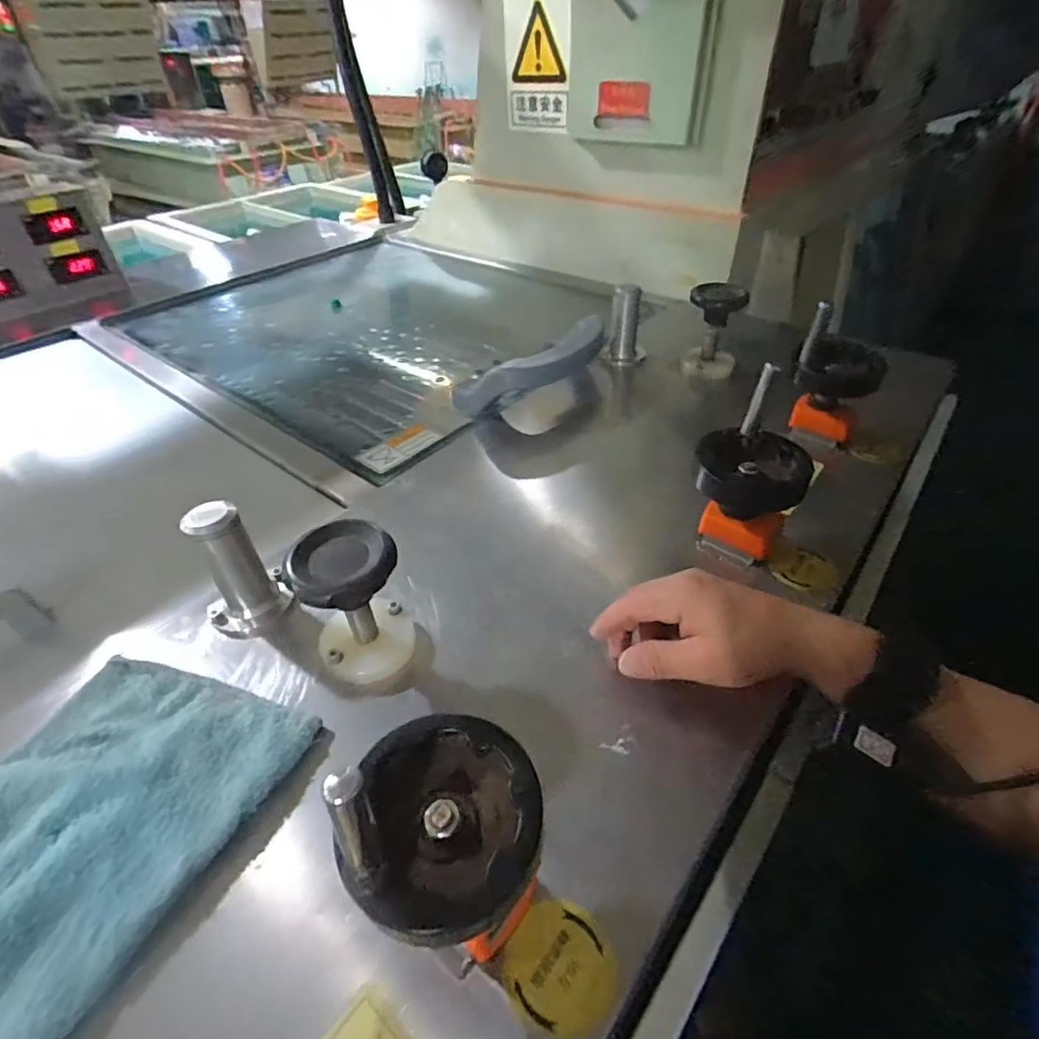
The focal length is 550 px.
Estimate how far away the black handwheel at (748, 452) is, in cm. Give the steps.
Endpoints: (778, 371), (697, 467)
Physical span ≈ 10.6 cm
Apparent span = √((778 − 697)² + (467 − 371)²) = 126 px
Distance from the camera = focal length × physical span ÷ apparent span = 550 × 10.6 ÷ 126 = 46.3 cm
